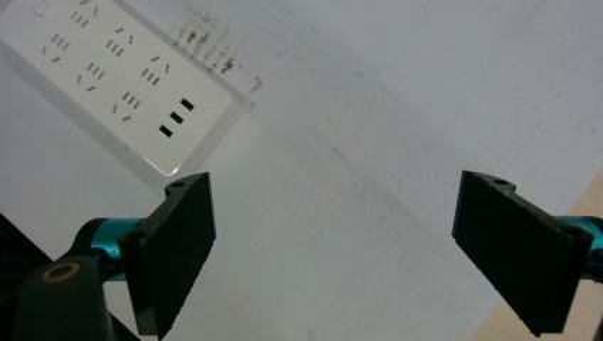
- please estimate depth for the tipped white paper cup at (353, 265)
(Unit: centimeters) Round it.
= no tipped white paper cup in view
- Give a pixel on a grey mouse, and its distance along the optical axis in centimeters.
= not in frame
